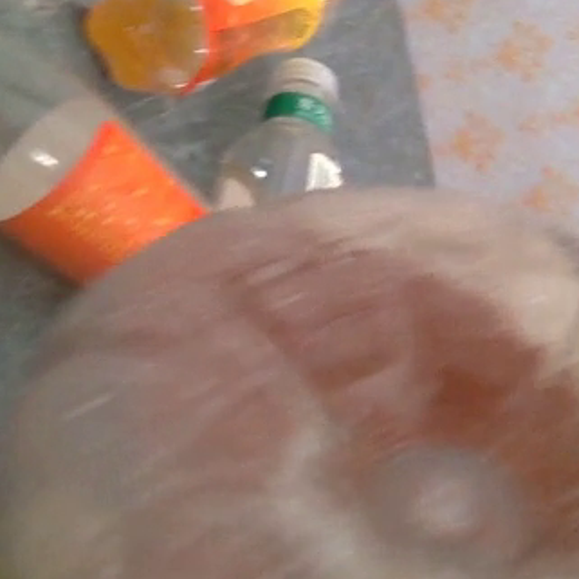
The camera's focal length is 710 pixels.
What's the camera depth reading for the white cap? 405 mm
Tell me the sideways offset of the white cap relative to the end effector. 32 mm left
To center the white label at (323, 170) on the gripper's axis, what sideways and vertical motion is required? 16 mm left, then 43 mm down
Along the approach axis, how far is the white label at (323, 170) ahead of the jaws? 282 mm
